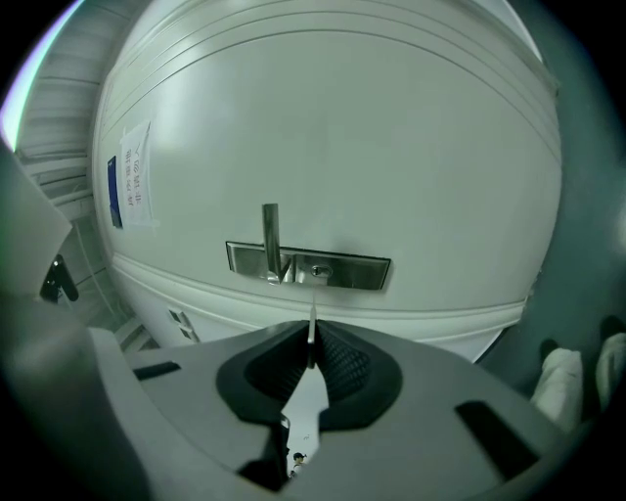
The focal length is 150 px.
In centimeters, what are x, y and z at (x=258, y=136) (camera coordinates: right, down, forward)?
(-9.2, -18.6, 20.2)

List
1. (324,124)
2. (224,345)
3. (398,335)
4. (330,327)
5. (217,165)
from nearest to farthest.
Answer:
1. (224,345)
2. (330,327)
3. (324,124)
4. (217,165)
5. (398,335)

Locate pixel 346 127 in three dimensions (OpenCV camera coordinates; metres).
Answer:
(0.050, -0.184, 0.185)

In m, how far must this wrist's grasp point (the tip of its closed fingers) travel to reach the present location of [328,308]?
0.223

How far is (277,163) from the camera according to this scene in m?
0.216

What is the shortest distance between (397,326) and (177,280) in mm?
620

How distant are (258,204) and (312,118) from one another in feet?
0.543

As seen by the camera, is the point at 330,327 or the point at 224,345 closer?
the point at 224,345

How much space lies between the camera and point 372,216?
22.9cm

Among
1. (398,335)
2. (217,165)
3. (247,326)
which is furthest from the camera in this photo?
(247,326)

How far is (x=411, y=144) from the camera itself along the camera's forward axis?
0.179m

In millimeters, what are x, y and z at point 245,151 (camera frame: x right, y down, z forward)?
(-116, -166, 213)

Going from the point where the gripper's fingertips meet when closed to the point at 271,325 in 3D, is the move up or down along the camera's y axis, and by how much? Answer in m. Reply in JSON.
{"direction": "down", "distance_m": 0.132}

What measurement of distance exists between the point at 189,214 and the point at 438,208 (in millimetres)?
497

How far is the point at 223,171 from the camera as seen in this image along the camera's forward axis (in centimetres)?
22.8

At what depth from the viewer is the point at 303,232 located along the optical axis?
0.252m

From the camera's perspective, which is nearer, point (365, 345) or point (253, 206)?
point (365, 345)

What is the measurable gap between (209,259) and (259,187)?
210 millimetres

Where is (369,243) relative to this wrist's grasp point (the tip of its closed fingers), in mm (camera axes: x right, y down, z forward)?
(102, -62, 139)

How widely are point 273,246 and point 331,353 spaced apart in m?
0.155

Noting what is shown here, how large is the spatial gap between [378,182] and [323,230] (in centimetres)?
11.8

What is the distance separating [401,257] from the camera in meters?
0.248

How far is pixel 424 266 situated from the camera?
0.814 feet

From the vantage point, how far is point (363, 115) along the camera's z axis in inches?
6.86

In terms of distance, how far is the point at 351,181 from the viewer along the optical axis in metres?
0.214

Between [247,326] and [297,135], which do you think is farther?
[247,326]

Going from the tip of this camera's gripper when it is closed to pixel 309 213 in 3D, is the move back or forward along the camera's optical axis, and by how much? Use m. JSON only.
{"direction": "forward", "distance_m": 0.133}
